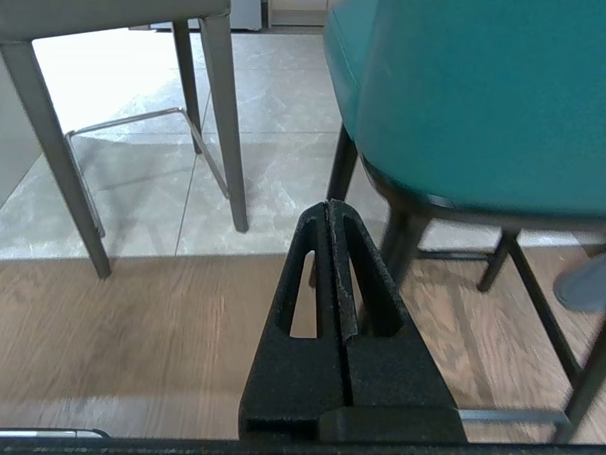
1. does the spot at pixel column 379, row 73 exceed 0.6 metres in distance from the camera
nope
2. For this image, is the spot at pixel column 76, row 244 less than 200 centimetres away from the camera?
yep
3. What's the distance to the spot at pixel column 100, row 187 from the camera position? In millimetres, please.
1194
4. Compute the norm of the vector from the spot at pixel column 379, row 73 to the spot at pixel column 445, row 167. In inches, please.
3.1
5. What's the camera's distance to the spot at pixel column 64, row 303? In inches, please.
34.9
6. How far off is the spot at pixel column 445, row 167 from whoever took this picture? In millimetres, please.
284
